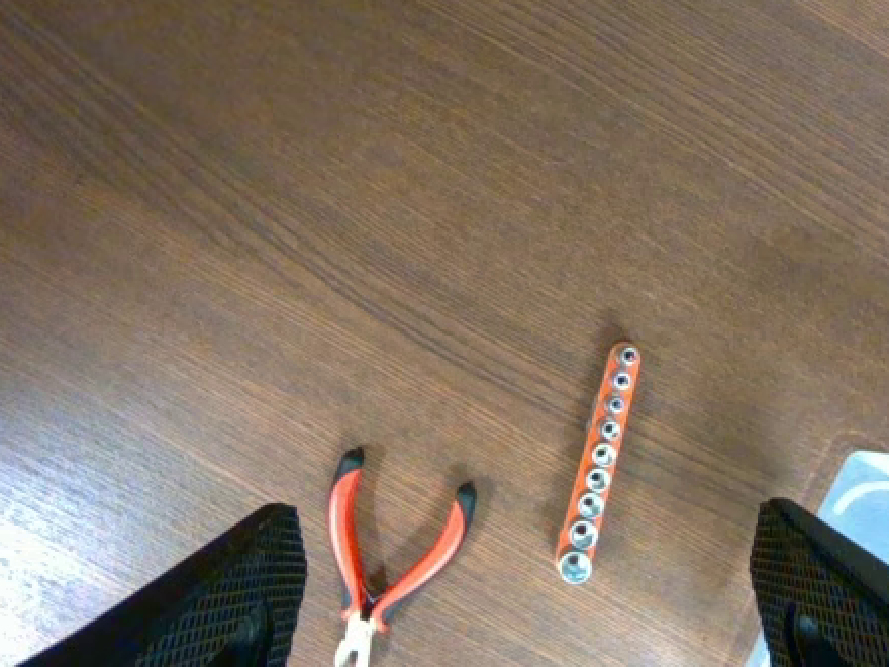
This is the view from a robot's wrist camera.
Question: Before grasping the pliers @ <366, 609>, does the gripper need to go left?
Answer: Yes.

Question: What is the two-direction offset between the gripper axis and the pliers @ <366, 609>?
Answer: 8.2 cm to the left, 20.6 cm down.

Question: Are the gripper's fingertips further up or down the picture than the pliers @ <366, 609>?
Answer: Up.

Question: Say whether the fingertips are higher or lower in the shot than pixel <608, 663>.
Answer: Higher.

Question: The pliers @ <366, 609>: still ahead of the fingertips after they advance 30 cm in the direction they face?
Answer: No.

